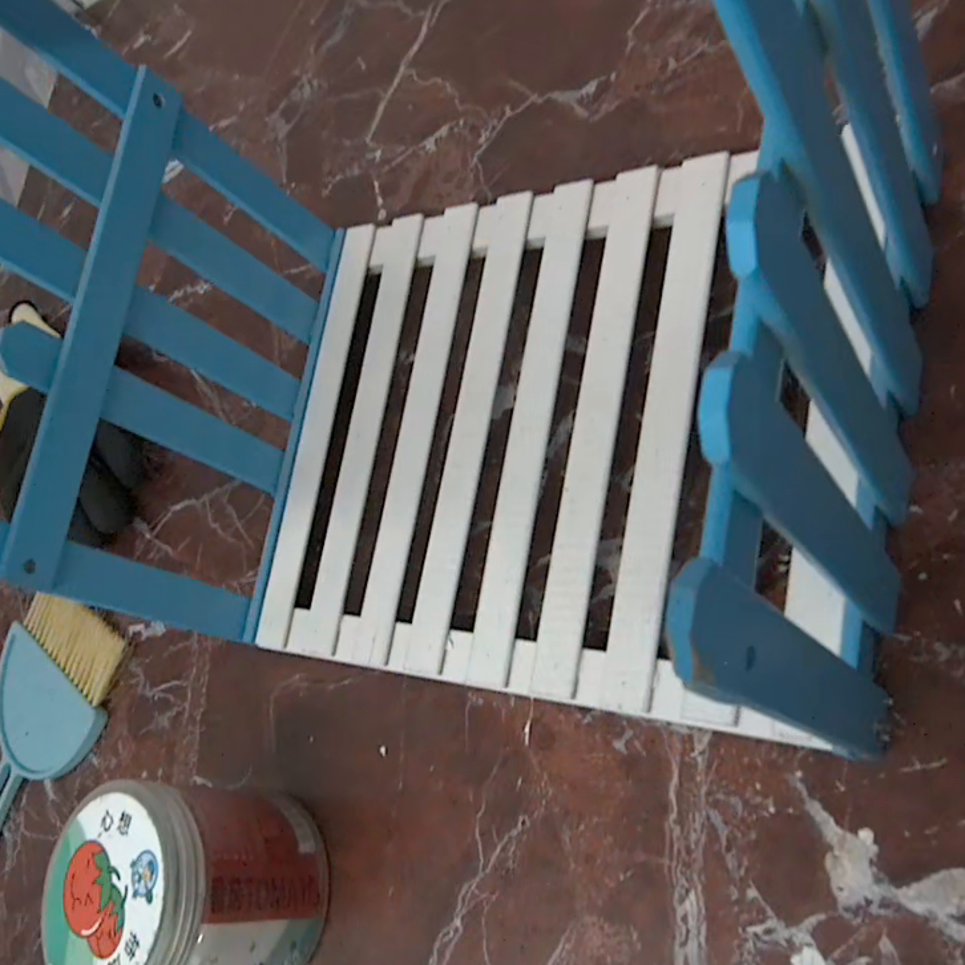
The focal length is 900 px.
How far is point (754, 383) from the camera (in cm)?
17.3
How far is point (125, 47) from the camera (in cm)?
72.9
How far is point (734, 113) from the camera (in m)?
0.384
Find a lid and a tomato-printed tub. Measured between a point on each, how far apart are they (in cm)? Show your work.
Lid: pixel (110, 857), depth ≈ 35.8 cm
Tomato-printed tub: pixel (190, 875), depth ≈ 34.1 cm
Offset in the image plane ≈ 3.7 cm
Depth offset = 35.8 - 34.1 = 1.7 cm
Distance = sqrt(offset in the image plane^2 + depth offset^2) = sqrt(3.7^2 + 1.7^2) = 4.1 cm
